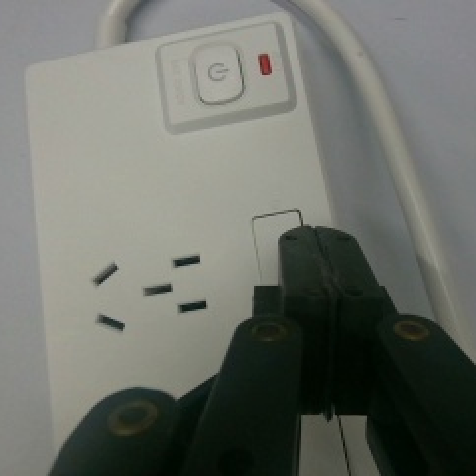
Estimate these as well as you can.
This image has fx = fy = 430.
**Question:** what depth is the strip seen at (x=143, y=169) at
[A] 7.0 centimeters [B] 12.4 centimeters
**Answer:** B

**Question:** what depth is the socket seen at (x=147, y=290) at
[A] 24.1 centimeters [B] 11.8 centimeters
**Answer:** B

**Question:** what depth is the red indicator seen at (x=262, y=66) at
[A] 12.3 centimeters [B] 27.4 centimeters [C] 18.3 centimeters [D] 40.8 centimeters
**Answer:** A

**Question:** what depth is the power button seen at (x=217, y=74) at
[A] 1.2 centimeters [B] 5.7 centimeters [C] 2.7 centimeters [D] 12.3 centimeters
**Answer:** D

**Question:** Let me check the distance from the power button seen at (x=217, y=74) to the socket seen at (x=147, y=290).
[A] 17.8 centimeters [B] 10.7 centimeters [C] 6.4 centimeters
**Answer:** C

